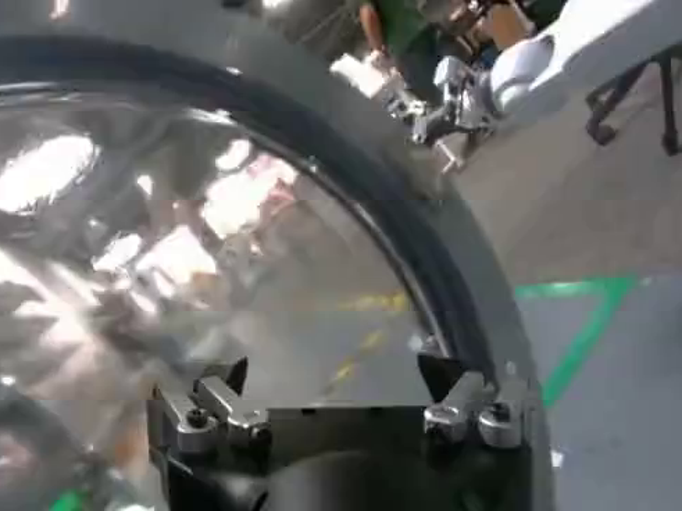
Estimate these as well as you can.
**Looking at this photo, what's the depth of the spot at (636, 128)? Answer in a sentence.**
Seen from the camera, the spot at (636, 128) lies at a depth of 1514 mm.

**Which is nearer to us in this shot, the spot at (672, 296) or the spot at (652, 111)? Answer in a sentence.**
Of the spot at (672, 296) and the spot at (652, 111), the lower depth value goes to the spot at (672, 296).

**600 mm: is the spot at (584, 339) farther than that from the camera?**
yep

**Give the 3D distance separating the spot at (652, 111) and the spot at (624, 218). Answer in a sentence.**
The spot at (652, 111) and the spot at (624, 218) sit about 611 mm from each other.

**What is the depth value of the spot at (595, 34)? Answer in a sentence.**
The camera is separated from the spot at (595, 34) by 540 mm.

